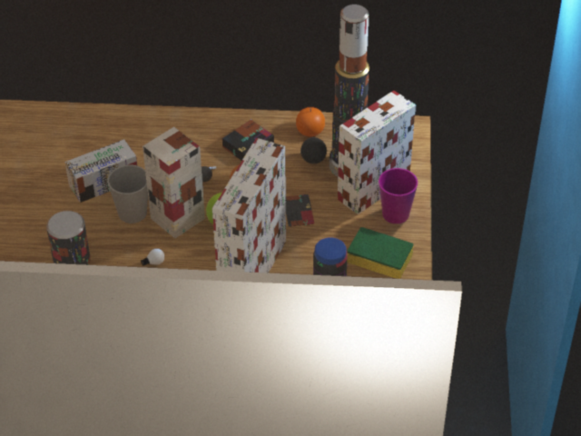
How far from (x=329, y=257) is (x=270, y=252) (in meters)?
0.145

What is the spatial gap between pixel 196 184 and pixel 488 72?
1.773 m

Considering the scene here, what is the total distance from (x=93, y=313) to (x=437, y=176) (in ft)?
6.350

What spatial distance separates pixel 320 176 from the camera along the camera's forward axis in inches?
114.07

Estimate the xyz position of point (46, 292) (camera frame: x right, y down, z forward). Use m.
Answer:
(-0.380, 0.117, 2.142)

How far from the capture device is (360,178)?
2.746m

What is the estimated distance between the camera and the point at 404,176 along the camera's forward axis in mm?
2785

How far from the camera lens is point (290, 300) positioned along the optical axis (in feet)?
6.947

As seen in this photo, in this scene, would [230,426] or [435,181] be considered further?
[435,181]

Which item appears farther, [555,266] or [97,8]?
[97,8]

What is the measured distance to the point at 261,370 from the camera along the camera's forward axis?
225.0 centimetres

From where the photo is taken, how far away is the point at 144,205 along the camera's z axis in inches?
109.67

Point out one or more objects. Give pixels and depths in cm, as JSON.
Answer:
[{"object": "cup", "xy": [397, 194], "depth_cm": 272.7}, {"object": "sponge", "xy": [379, 252], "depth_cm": 270.0}]

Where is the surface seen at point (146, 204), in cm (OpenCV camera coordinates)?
(-29.3, -2.7, 279.5)

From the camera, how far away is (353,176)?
275.7cm

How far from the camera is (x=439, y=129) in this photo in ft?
13.389

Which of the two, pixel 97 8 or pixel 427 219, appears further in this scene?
pixel 97 8

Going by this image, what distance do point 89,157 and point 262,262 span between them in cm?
45.9
